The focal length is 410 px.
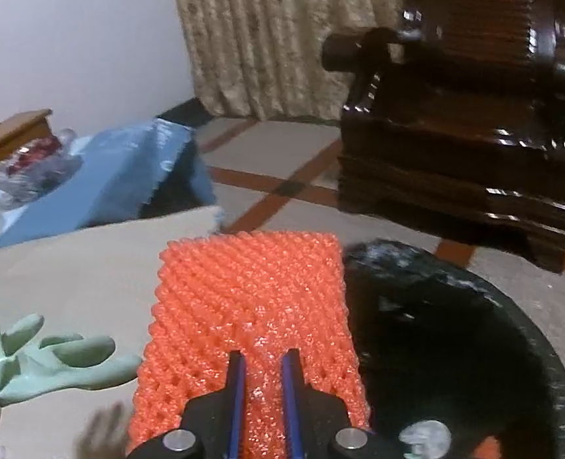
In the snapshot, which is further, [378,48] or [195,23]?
[195,23]

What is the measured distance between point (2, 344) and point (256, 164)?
180.3 centimetres

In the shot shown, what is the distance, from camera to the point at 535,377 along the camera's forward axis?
257 mm

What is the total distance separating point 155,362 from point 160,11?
8.883 feet

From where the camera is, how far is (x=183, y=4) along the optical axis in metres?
2.341

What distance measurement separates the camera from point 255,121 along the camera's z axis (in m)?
2.490

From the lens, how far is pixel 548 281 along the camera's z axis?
983 mm

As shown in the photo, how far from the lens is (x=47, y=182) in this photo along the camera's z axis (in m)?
0.828

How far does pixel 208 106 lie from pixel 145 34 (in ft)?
2.284

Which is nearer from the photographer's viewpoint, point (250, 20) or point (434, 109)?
point (434, 109)

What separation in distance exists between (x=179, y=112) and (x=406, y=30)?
65.40 inches

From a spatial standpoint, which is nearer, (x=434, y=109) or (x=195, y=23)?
(x=434, y=109)

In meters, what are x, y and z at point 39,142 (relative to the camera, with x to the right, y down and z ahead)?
(-0.598, -0.227, 0.856)

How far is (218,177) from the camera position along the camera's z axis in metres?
1.887

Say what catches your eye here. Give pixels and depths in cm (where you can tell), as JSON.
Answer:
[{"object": "dark wooden armchair", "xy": [473, 126], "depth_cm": 107.3}, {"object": "orange foam net", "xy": [250, 297]}, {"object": "bin", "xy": [546, 369], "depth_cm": 25.0}]

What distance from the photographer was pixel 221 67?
97.43 inches

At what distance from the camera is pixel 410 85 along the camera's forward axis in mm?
1402

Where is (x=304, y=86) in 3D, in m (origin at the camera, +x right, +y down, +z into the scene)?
(0.131, -0.830, 2.242)
